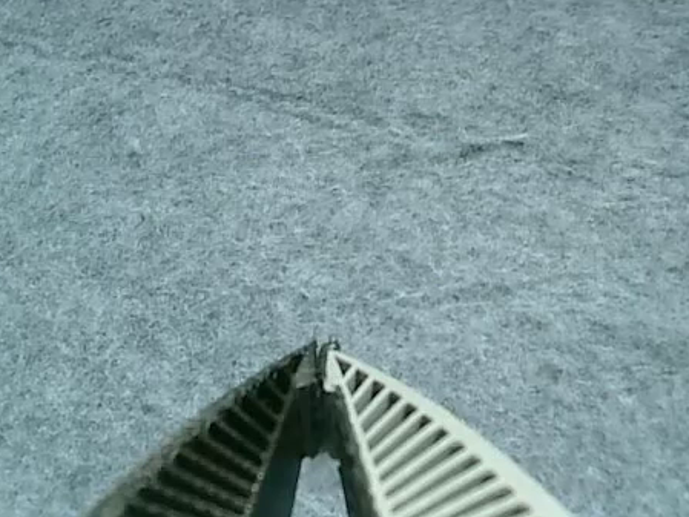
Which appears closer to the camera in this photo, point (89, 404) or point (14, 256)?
point (89, 404)

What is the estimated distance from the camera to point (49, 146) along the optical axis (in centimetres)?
24.4

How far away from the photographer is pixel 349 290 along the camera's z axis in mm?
204

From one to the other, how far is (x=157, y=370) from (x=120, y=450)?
24 millimetres

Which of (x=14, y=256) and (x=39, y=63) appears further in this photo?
(x=39, y=63)

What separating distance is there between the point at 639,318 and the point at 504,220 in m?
0.05

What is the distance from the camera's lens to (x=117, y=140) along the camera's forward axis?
24.2cm

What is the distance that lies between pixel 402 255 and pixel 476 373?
41mm

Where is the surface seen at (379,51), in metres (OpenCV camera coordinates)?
(0.012, -0.072, 0.241)

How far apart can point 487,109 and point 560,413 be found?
0.326 feet

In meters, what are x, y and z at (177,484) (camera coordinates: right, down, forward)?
(-0.023, 0.031, 0.094)

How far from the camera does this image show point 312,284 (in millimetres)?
207

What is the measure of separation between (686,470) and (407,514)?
0.11 m

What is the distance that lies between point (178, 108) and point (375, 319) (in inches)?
4.19

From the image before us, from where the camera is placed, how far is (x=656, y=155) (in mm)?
209

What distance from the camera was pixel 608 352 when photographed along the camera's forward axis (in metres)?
0.19

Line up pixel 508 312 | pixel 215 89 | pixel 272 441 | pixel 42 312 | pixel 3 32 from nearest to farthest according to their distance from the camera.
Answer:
pixel 272 441
pixel 508 312
pixel 42 312
pixel 215 89
pixel 3 32

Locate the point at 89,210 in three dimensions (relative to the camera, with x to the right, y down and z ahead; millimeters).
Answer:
(-84, -16, 230)

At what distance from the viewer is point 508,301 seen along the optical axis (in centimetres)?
19.6

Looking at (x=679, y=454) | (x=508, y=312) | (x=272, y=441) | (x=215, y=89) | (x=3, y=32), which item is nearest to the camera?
(x=272, y=441)

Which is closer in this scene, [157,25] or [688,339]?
[688,339]

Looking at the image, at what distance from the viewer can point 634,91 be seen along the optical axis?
220 millimetres

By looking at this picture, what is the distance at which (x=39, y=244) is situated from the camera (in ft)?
0.75
